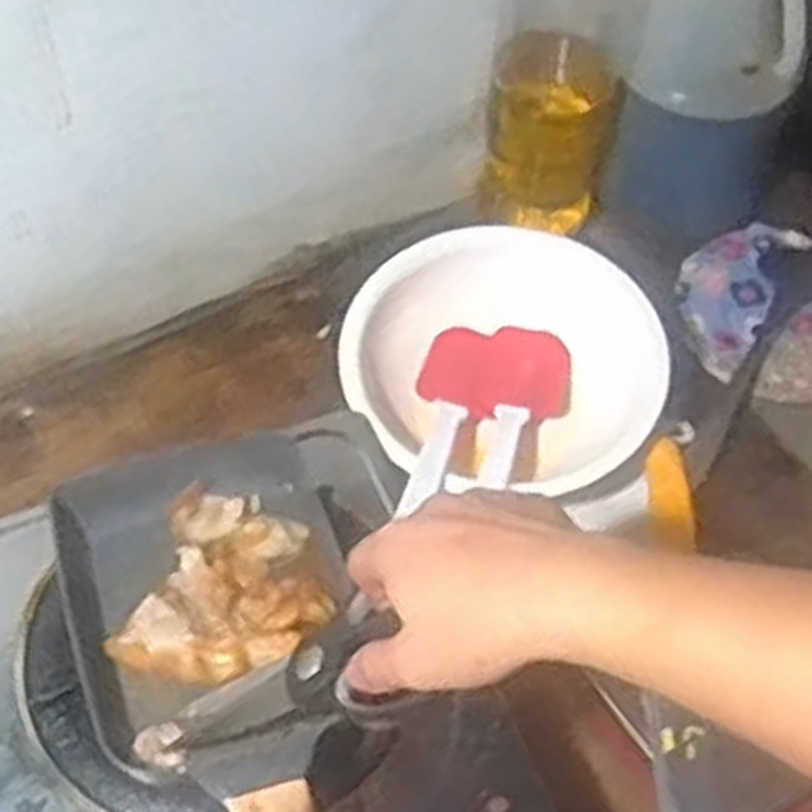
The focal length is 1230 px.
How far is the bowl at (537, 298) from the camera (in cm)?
89.5
